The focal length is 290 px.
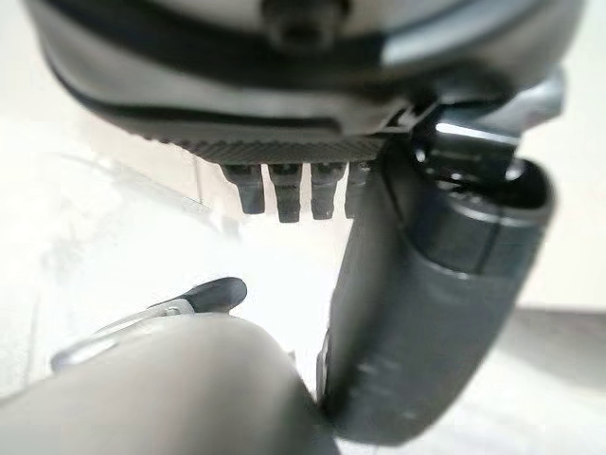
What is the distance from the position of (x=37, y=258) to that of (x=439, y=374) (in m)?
0.776

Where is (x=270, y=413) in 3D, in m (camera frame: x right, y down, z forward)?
(-0.014, 0.053, 0.089)

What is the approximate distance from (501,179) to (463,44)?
0.94 inches

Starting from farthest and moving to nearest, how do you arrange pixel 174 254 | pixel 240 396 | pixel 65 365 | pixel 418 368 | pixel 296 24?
pixel 174 254 → pixel 65 365 → pixel 240 396 → pixel 418 368 → pixel 296 24

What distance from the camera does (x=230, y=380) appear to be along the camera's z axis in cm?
8.3

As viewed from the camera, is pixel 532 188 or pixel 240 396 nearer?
pixel 532 188

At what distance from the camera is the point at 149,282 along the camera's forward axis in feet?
1.865

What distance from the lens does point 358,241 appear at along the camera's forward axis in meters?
0.060

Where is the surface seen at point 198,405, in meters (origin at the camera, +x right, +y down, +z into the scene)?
(-0.026, 0.037, 0.065)

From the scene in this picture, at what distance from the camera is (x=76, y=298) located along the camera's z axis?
0.562 metres

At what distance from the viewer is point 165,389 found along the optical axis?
6.8 centimetres

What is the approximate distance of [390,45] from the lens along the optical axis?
0.144 ft

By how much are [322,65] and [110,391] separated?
0.264 ft

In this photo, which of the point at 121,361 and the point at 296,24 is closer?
the point at 296,24

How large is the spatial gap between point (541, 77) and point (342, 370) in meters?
0.073

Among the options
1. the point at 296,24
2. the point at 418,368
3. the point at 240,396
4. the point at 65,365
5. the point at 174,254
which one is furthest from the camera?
the point at 174,254

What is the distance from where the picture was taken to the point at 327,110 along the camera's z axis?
2.11 inches

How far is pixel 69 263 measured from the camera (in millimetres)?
576

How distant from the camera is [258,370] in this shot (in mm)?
99

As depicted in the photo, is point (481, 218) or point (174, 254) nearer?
point (481, 218)

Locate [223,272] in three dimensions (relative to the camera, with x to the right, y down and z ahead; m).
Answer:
(-0.181, 0.064, 0.576)

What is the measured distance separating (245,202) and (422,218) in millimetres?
98

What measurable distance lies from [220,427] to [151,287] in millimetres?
584
